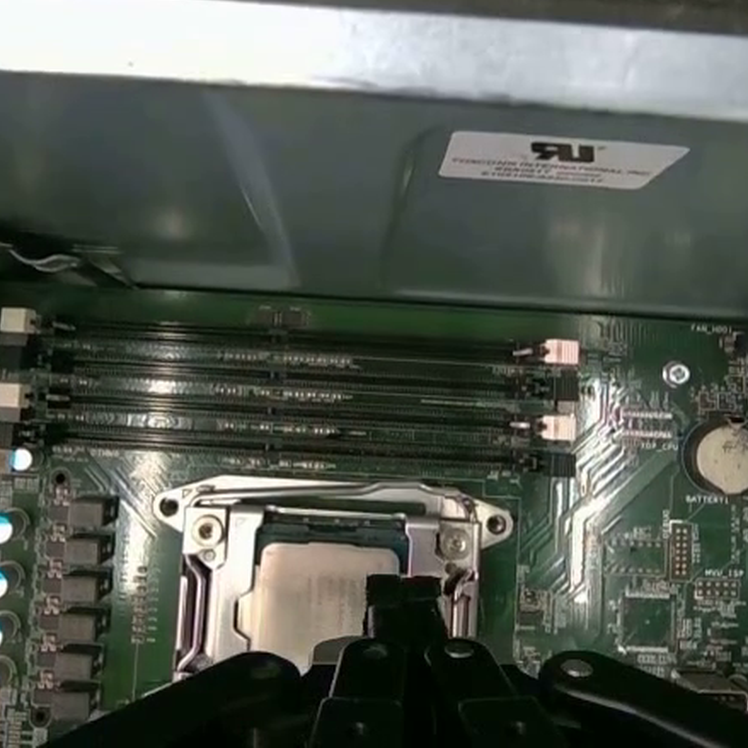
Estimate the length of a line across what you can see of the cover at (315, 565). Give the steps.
Real size ~ 8.9 cm
Edge pixels: (181, 578), (494, 548)
Apparent size = sqrt((494 - 181)**2 + (578 - 548)**2) = 314 px
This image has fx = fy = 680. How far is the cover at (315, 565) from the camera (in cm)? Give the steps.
Distance from the camera = focal length * real size / apparent size = 680 * 8.9 / 314 = 19.3 cm
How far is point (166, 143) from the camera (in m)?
0.096
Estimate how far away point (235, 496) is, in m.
0.189
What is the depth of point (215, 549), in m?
0.189
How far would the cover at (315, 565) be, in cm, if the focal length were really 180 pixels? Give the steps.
Distance from the camera = focal length * real size / apparent size = 180 * 8.9 / 314 = 5.1 cm
